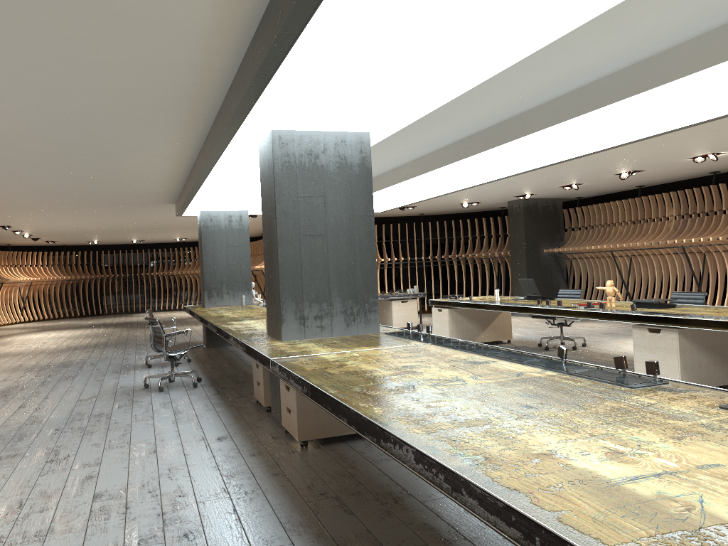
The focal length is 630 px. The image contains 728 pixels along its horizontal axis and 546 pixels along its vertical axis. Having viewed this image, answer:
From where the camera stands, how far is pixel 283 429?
17.4 ft

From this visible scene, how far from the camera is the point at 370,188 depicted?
561 cm

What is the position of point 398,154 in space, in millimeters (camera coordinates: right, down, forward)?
(445, -1387, 8129)

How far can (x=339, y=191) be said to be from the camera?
217 inches

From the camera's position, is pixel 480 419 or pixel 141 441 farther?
pixel 141 441

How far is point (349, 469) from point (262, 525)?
963 mm

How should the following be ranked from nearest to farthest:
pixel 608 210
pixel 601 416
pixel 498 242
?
pixel 601 416, pixel 608 210, pixel 498 242

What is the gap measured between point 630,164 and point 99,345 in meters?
10.7

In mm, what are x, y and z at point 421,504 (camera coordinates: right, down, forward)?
(321, 1344, 3497)

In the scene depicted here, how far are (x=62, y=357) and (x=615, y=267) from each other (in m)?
11.4

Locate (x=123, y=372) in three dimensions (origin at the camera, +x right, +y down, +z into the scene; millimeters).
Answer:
(-3451, 1588, 9039)

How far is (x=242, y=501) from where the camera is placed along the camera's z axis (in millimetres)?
3680

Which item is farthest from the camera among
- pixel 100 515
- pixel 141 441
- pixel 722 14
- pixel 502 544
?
pixel 141 441

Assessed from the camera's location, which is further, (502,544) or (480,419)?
(502,544)

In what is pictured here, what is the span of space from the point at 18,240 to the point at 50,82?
18.1 m

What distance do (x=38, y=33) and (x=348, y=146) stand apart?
260cm

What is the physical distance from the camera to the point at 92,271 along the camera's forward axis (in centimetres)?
2420

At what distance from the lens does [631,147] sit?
8518mm

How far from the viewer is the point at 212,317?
885 cm

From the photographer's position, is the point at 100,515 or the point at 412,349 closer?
the point at 100,515

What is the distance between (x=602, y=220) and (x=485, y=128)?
8355 millimetres

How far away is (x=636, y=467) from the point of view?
1.72 metres

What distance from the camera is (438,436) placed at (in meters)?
2.13
